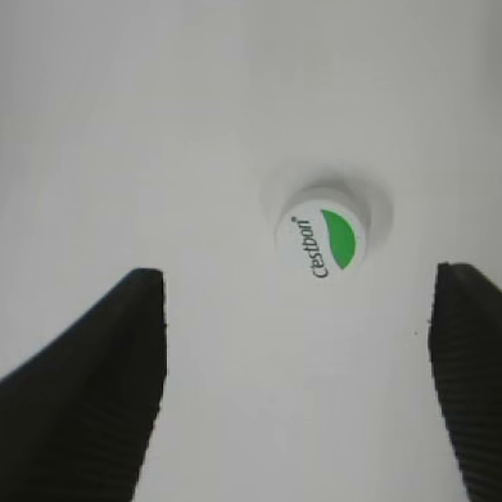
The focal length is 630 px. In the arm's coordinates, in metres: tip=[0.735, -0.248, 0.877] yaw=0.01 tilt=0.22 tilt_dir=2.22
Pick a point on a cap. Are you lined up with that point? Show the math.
Cap: at (321, 238)
Where the gripper would land: (329, 196)
Error right in the image ≈ -0.002 m
Error up in the image ≈ -0.013 m
Image right, in the arm's axes = (cos(yaw), sin(yaw)) = (cos(0.01), sin(0.01)) = (1.000, 0.010)
Image up, in the arm's axes = (-sin(yaw), cos(yaw)) = (-0.010, 1.000)
Move = error right · image right + error up · image up = -0.002 · (1.000, 0.010) + (-0.013) · (-0.010, 1.000) = (-0.002, -0.013) m
New position = tip + move = (0.735, -0.248) + (-0.002, -0.013) = (0.733, -0.261) m
Length of the move = √((-0.002)² + (-0.013)²) = 0.013 m
Lined up (within 0.02 m)? 0.013 < 0.02, so yes
